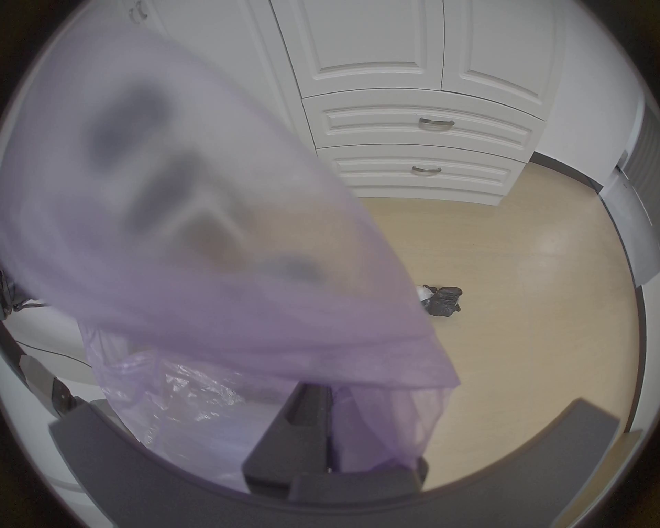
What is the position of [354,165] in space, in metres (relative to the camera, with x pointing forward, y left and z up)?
(0.610, -0.093, 0.366)

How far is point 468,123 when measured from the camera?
1.189 feet

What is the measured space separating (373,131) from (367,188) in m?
0.257

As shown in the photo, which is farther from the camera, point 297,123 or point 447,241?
point 447,241

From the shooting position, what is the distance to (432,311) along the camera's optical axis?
0.453 m

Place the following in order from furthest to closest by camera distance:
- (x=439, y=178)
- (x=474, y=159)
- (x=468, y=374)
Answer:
(x=439, y=178), (x=474, y=159), (x=468, y=374)

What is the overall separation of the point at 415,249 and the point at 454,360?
1.283ft

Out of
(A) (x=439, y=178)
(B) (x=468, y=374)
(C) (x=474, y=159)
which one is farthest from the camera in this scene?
(A) (x=439, y=178)

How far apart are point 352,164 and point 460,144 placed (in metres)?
0.384

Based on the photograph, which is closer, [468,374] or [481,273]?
[468,374]

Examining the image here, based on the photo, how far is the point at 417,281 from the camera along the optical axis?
0.558 m

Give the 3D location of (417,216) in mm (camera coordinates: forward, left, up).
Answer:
(670, -358, 194)

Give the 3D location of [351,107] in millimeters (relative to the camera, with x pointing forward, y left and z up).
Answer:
(416, -63, 459)

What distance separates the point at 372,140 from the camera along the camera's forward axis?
0.506m

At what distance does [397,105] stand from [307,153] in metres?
0.343

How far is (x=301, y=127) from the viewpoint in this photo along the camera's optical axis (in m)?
0.496

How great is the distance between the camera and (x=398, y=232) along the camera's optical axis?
2.148ft

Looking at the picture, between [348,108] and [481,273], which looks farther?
[481,273]

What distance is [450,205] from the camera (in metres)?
0.663

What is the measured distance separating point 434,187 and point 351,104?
45.1 cm

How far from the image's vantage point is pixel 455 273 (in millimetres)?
540

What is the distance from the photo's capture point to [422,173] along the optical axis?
0.578 meters
